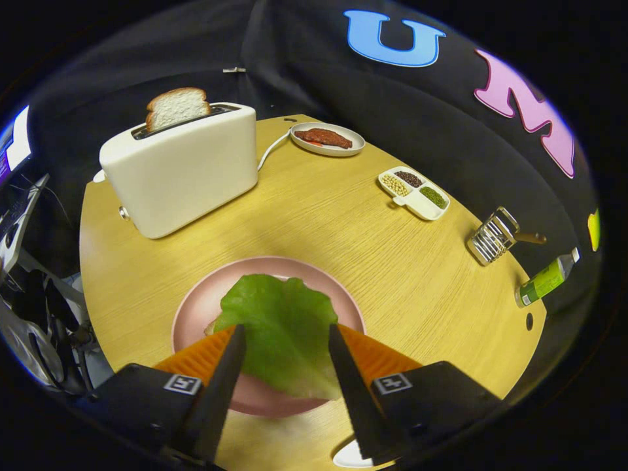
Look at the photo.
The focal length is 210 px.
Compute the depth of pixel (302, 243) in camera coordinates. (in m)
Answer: around 0.298 meters
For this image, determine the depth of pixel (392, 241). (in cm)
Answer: around 32.7 centimeters
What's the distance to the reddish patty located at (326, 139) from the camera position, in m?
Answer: around 0.506 meters
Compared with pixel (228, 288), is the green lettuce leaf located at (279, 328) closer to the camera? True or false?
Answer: true
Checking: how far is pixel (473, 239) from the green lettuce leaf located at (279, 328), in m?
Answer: around 0.396 meters
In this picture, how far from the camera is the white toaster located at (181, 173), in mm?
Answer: around 214 millimeters
